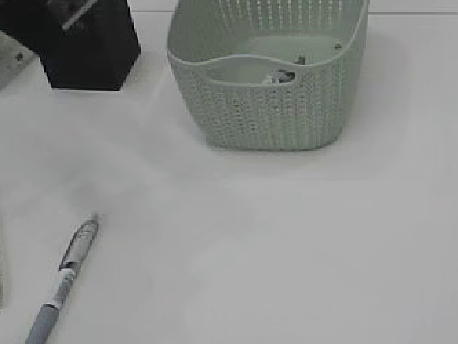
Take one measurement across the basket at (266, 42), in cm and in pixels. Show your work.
Real span ≈ 15.6 cm
Opposite edges: (168, 49), (363, 49)
Span in the image = 363 − 168 = 195 px
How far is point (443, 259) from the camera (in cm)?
48.2
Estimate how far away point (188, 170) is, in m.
0.573
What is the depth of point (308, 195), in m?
0.539
